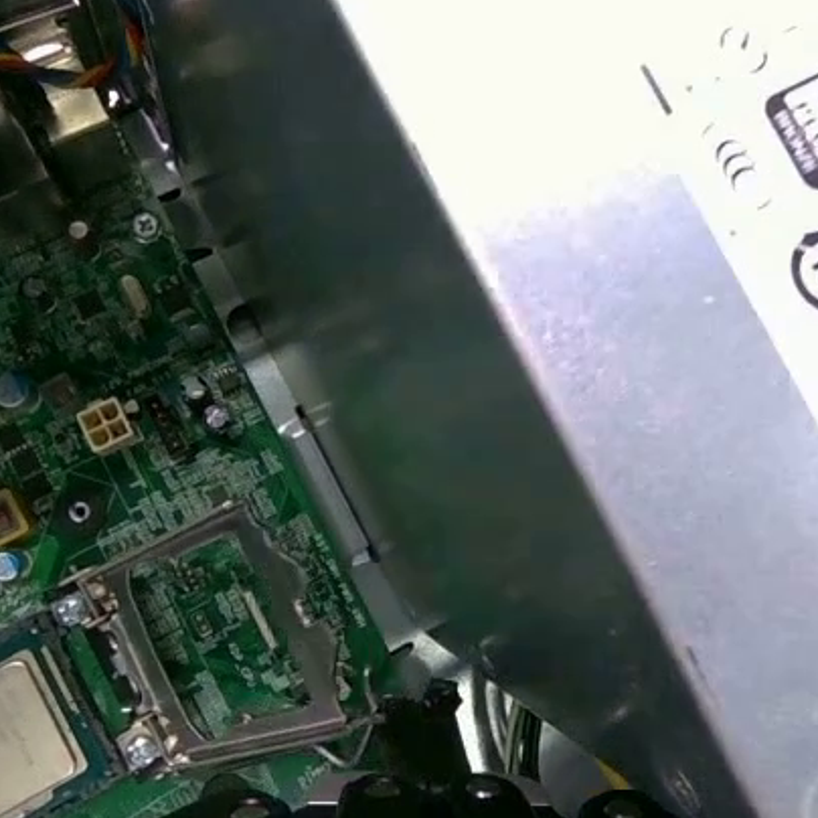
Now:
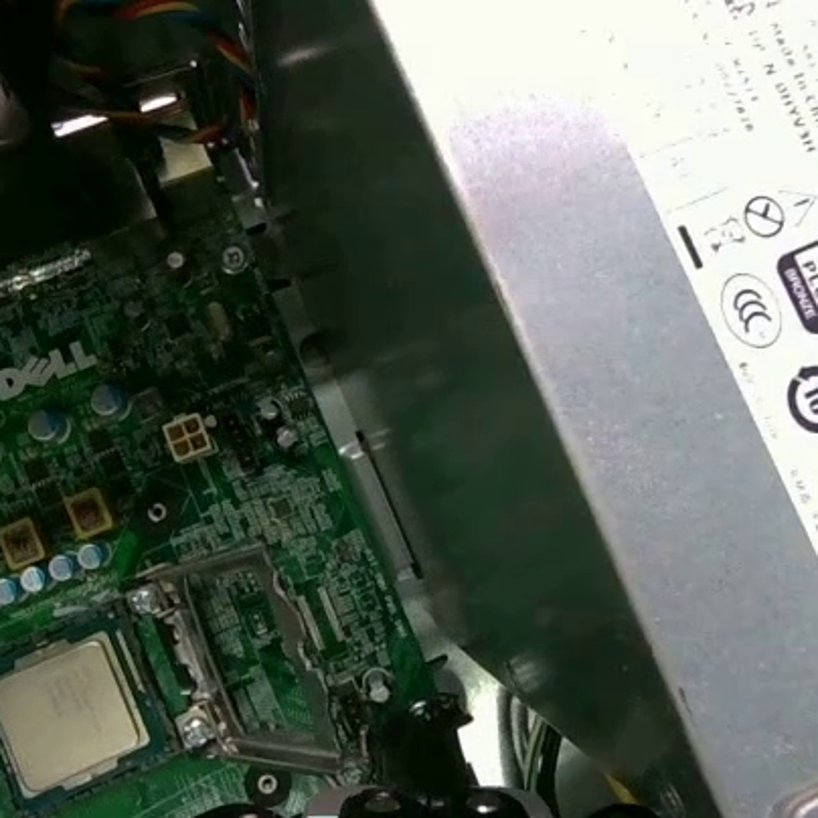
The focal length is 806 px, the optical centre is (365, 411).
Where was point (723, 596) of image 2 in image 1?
[733, 526]
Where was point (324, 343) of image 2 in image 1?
[255, 314]
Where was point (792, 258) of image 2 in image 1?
[782, 99]
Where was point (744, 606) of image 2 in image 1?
[759, 537]
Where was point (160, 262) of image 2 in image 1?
[64, 235]
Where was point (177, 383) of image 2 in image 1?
[91, 367]
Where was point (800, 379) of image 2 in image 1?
[805, 247]
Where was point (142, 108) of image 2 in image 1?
[22, 56]
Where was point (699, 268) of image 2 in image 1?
[668, 113]
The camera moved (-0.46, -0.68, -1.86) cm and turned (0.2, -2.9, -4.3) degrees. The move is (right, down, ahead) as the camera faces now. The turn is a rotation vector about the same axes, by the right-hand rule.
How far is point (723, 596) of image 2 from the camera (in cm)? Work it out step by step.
Same point in image 1: (733, 526)
Lens distortion: small
Corrected for the turn = (733, 526) rotated by (-0.2, 2.9, 4.3) degrees = (774, 561)
Parallax in x = 774 - 723 = 51 px
Pixels from centre = 774 - 365 = 409 px
Depth = (focal length * move right - pixels from centre * move ahead) / parallax = (806 * (-0.46) - 409 * (-1.86)) / 51 = (-370.76 - (-760.74)) / 51 = 389.98 / 51 = 7.6 cm
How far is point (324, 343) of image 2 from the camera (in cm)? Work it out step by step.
Same point in image 1: (255, 314)
Lens distortion: small
Corrected for the turn = (255, 314) rotated by (-0.2, 2.9, 4.3) degrees = (304, 311)
Parallax in y = 311 - 343 = -32 px
Pixels from centre = 311 - 411 = -100 px
Depth = (focal length * move down - pixels from centre * move ahead) / parallax = (806 * (-0.68) - (-100) * (-1.86)) / (-32) = (-548.08 - 186) / (-32) = -734.08 / (-32) = 22.9 cm
